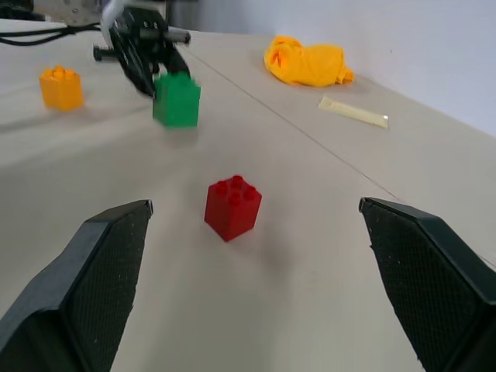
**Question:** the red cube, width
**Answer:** ~49 millimetres

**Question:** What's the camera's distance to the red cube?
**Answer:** ~230 millimetres

